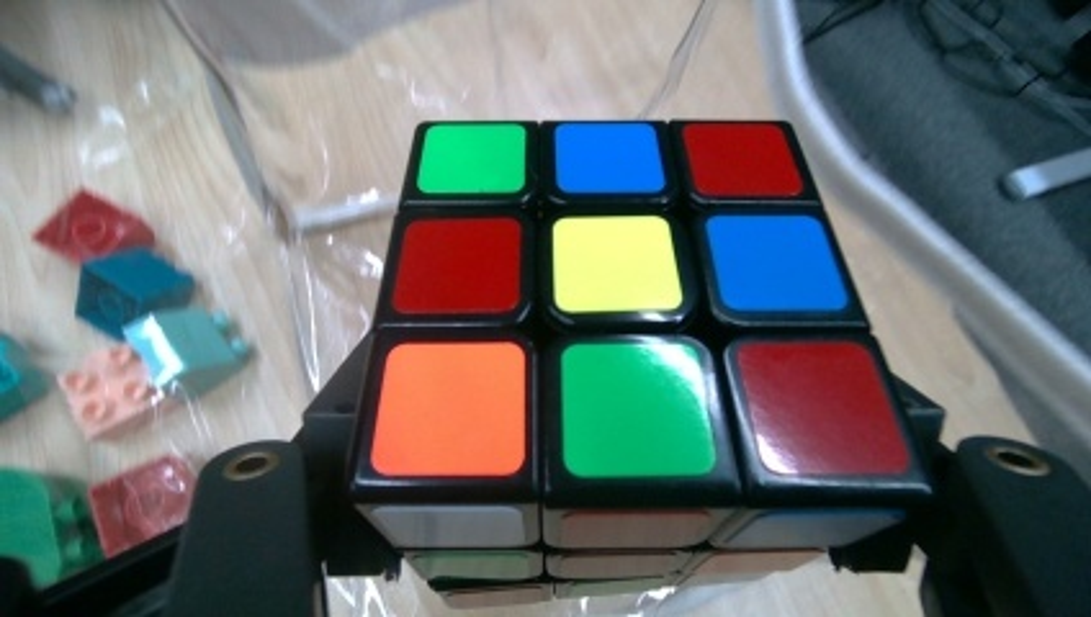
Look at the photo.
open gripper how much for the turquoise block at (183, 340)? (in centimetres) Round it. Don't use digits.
four centimetres
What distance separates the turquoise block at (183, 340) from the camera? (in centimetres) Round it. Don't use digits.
twenty-four centimetres
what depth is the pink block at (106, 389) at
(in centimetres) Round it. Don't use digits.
twenty-four centimetres
